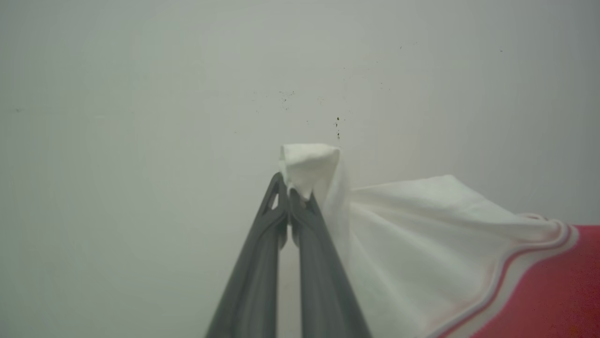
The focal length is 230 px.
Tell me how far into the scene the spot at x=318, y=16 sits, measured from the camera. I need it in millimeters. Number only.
446

